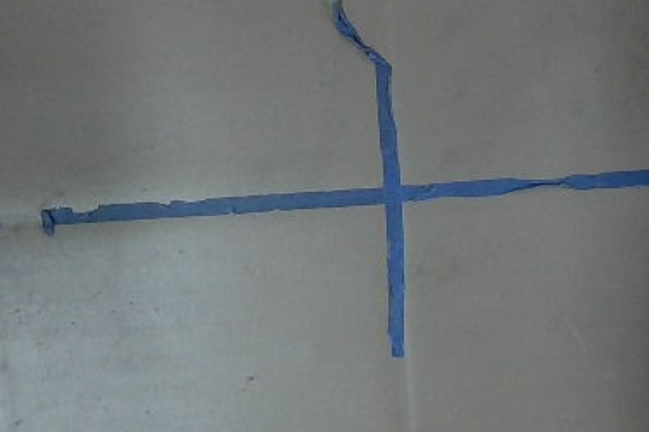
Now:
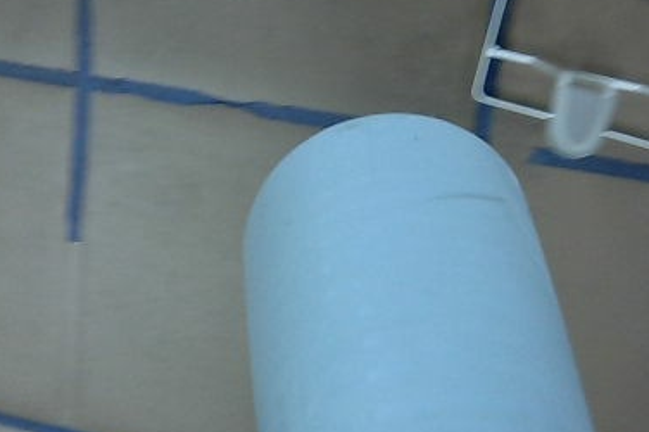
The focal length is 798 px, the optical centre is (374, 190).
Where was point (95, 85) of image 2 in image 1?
[405, 196]
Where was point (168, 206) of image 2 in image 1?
[495, 299]
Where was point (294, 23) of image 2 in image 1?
[602, 97]
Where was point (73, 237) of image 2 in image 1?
[397, 353]
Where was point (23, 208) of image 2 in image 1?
[339, 337]
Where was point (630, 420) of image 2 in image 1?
out of view
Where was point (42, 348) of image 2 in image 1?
out of view
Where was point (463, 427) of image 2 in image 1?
out of view
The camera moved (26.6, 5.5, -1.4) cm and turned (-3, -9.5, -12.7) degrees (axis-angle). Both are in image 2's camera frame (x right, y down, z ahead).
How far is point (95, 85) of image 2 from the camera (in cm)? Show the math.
Match in image 1: (405, 196)
Lens distortion: small
Without the rotation = (405, 196) rotated by (3, 9.5, 12.7) degrees = (541, 176)
Shift in x = 541 − 95 = 446 px
Pixels from centre = 541 − 374 = 167 px
Depth = (focal length × move right − pixels from centre × move ahead) ÷ shift = (798 × 26.6 − 167 × (-1.4)) ÷ 446 = (21226.8 − (-233.8)) ÷ 446 = 21460.6 ÷ 446 = 48.1 cm
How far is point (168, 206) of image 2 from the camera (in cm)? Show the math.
Match in image 1: (495, 299)
Lens distortion: small
Without the rotation = (495, 299) rotated by (3, 9.5, 12.7) degrees = (609, 300)
Shift in x = 609 − 168 = 441 px
Pixels from centre = 609 − 374 = 235 px
Depth = (focal length × move right − pixels from centre × move ahead) ÷ shift = (798 × 26.6 − 235 × (-1.4)) ÷ 441 = (21226.8 − (-329)) ÷ 441 = 21555.8 ÷ 441 = 48.9 cm
